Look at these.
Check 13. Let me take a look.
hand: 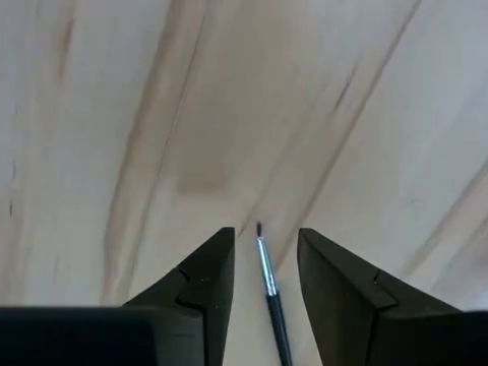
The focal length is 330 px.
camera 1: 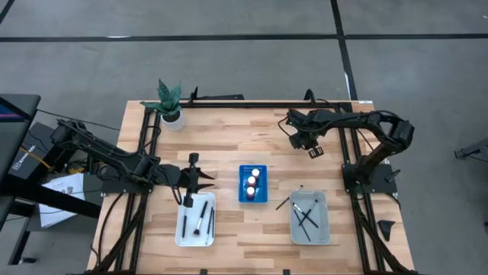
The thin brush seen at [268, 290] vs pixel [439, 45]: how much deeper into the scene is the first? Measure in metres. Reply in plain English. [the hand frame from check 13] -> About 0.032 m.
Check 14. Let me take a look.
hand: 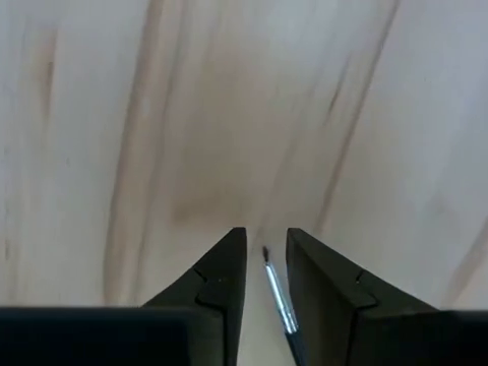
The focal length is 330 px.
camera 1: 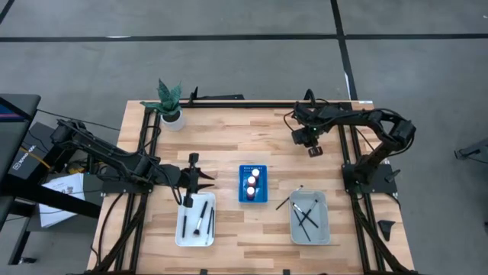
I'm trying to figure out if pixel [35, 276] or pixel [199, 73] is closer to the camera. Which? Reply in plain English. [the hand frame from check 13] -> pixel [199, 73]
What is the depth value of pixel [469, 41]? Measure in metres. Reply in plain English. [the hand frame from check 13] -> 0.114 m from the camera.
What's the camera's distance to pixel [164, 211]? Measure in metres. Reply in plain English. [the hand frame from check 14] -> Roughly 0.113 m.
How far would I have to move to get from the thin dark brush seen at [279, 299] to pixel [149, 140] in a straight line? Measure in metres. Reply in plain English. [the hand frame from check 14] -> Estimated: 0.075 m.
